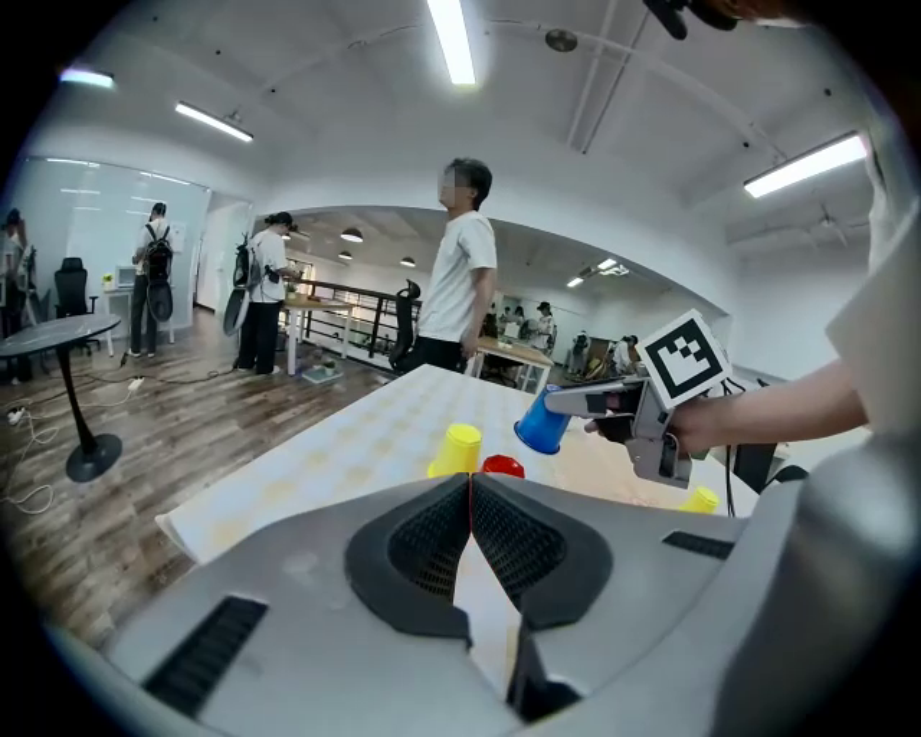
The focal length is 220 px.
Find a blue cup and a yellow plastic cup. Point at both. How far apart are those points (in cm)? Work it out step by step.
Blue cup: pixel (541, 428), depth ≈ 26.2 cm
Yellow plastic cup: pixel (458, 457), depth ≈ 26.0 cm
Difference in the image plane ≈ 11.1 cm
Depth difference = 26.2 - 26.0 = 0.2 cm
Straight-line distance = √(difference in the image plane² + depth difference²) = √(11.1² + 0.2²) = 11.1 cm
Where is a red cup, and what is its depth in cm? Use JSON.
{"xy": [497, 464], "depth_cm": 22.7}
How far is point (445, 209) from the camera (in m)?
2.239
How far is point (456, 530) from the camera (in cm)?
8.4
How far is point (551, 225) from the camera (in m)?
2.106
